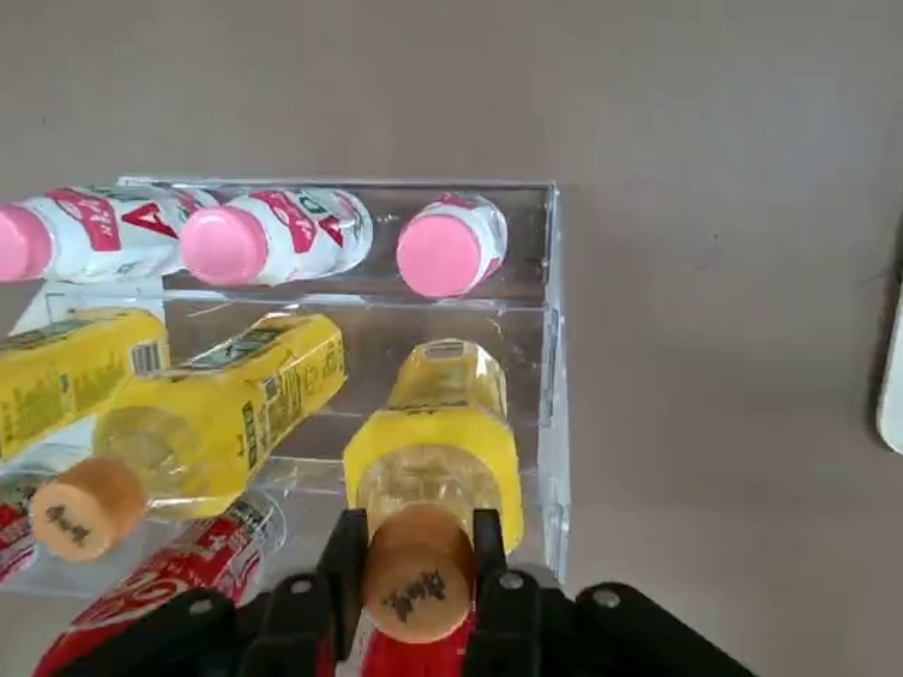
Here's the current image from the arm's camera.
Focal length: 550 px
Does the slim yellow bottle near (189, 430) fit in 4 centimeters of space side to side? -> No.
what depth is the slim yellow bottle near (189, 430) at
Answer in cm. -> Its depth is about 21.8 centimeters.
